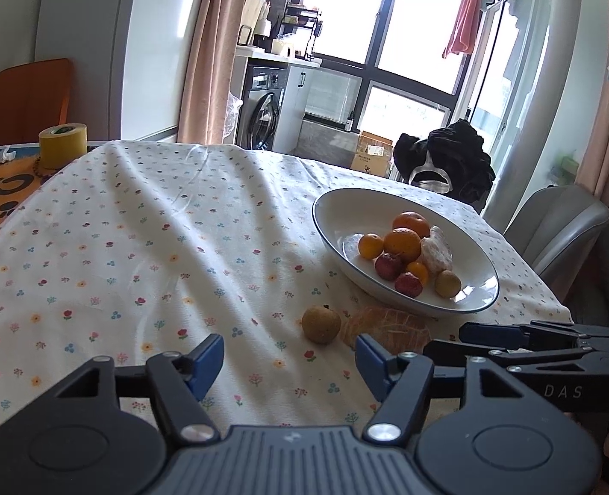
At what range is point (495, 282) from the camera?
27.9cm

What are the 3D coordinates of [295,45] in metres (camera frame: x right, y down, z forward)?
(-0.062, -1.750, 2.353)

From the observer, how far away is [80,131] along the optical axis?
0.359 meters

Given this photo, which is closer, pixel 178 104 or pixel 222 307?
pixel 222 307

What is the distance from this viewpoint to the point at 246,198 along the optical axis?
37.5 cm

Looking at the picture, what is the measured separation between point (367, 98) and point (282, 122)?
923mm

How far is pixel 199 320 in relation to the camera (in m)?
0.204

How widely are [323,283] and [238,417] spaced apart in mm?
142

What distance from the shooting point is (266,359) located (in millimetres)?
192

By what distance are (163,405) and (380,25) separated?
300.6cm

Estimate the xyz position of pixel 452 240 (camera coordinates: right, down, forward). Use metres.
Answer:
(0.181, -0.010, 0.358)

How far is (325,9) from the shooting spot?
2307mm

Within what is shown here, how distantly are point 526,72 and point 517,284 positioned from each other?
1.459 m

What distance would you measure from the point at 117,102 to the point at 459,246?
3.128 feet

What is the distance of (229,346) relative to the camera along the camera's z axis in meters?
0.194

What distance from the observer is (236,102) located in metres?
1.384

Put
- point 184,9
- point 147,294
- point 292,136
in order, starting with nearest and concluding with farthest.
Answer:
point 147,294 < point 184,9 < point 292,136

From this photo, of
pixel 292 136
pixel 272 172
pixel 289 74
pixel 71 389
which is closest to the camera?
pixel 71 389

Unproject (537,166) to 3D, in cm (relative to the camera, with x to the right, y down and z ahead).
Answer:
(101.0, -36.3, 107.0)

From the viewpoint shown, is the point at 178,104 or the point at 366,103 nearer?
the point at 178,104

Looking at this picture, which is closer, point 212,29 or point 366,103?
point 212,29

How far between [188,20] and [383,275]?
1132 mm

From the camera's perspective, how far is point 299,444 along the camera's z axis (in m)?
0.054
